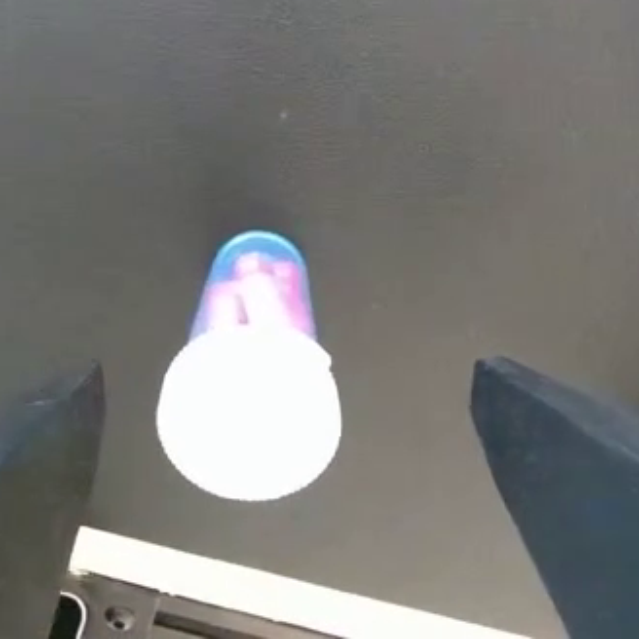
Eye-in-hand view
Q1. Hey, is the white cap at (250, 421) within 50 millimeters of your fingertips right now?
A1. yes

